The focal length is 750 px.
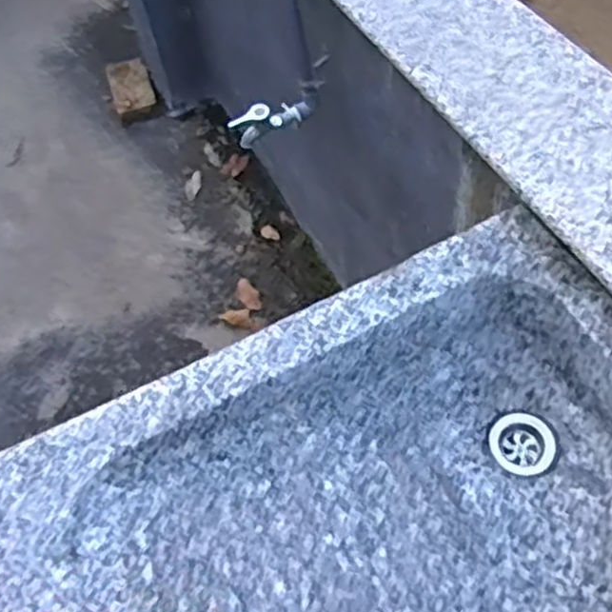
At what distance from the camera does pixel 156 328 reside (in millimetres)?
1496

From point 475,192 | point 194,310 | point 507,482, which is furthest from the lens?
point 194,310

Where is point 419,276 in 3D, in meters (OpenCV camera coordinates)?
(0.099, -0.027, 0.656)

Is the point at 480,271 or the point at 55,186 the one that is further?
the point at 55,186

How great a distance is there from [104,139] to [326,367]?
4.162 feet

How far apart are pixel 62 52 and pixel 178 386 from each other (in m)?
1.548

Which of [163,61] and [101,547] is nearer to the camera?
[101,547]

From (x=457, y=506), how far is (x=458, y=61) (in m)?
0.428

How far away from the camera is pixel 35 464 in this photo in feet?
1.972

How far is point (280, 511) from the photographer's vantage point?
1.996ft

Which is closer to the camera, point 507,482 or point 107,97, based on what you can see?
point 507,482

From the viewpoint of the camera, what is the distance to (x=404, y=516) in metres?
0.619

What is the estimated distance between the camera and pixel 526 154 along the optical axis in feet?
2.176

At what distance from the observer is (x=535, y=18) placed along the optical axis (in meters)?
0.767

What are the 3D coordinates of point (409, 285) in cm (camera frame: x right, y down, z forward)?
(9.0, -2.0, 65.3)

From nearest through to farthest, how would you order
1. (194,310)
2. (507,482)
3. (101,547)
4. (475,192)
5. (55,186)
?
(101,547), (507,482), (475,192), (194,310), (55,186)

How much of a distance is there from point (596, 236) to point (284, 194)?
41.29 inches

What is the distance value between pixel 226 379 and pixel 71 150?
126.7 centimetres

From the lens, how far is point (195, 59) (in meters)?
1.658

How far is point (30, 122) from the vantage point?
1.765m

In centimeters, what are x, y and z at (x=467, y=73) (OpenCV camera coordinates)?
(16.4, -23.6, 73.2)

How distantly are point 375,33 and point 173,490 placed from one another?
50.3 centimetres

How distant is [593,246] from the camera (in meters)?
0.602
